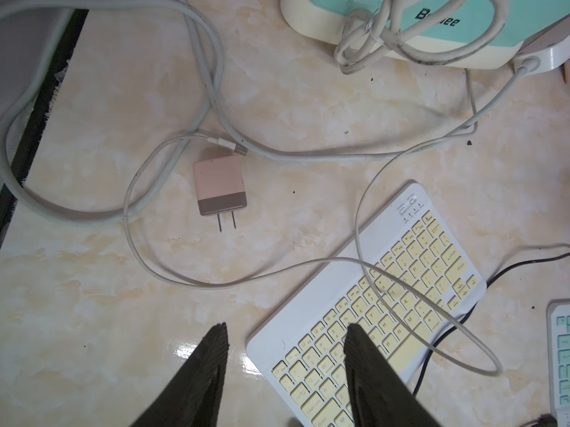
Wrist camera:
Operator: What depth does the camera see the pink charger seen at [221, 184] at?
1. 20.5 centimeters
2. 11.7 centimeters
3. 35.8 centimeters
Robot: 1. 20.5 centimeters
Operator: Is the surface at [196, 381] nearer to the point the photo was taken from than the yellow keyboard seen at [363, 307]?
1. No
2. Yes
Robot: 2. Yes
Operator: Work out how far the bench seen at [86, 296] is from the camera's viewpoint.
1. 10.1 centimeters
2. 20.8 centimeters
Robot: 2. 20.8 centimeters
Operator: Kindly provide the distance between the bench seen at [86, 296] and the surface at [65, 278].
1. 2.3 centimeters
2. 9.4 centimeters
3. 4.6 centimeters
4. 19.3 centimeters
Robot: 1. 2.3 centimeters
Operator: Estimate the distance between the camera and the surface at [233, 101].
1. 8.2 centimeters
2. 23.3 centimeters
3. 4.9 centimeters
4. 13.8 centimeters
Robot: 2. 23.3 centimeters
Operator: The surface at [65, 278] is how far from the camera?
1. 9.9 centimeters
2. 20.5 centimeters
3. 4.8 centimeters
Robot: 2. 20.5 centimeters
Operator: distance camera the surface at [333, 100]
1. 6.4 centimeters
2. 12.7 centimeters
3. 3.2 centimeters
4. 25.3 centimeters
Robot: 4. 25.3 centimeters
